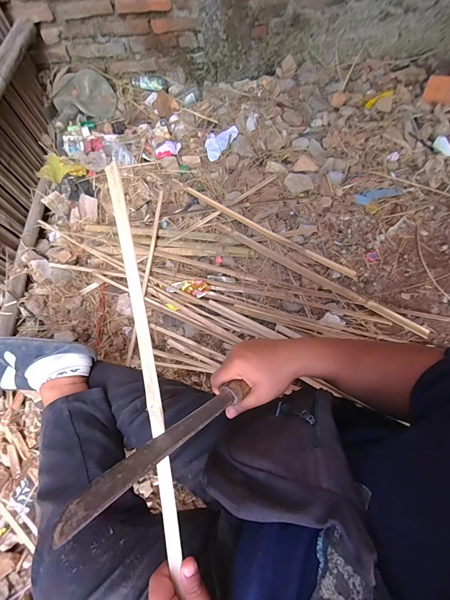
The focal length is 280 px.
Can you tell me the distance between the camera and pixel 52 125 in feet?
3.894

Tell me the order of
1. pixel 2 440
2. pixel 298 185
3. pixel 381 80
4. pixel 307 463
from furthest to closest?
pixel 381 80
pixel 298 185
pixel 2 440
pixel 307 463

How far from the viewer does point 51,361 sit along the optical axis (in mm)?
610

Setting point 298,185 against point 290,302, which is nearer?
point 290,302

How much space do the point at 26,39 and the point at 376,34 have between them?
1.486 metres

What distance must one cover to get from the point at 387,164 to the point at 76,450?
1305 mm

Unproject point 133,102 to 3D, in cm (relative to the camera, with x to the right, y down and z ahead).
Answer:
(-41.4, -89.0, 125.3)

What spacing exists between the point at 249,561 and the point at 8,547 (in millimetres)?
685

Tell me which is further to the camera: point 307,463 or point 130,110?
point 130,110

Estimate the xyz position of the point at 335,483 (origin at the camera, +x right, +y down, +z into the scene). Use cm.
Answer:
(9.9, 16.6, 25.2)

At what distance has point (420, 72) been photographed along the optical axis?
4.209 ft

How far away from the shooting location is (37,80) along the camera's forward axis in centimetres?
119.3

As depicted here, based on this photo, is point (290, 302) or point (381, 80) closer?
point (290, 302)

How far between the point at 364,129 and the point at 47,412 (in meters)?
1.391

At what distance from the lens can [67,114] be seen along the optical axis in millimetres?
1207

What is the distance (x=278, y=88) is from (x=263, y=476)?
1.472m

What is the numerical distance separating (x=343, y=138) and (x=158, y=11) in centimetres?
88.7

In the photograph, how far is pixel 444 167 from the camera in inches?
41.26

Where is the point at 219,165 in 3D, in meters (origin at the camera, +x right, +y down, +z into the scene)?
(-0.020, -0.531, 1.104)

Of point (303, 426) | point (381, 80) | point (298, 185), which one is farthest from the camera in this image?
point (381, 80)

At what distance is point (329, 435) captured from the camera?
29.1cm

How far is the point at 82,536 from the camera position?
416 millimetres

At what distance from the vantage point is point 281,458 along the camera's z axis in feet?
0.988
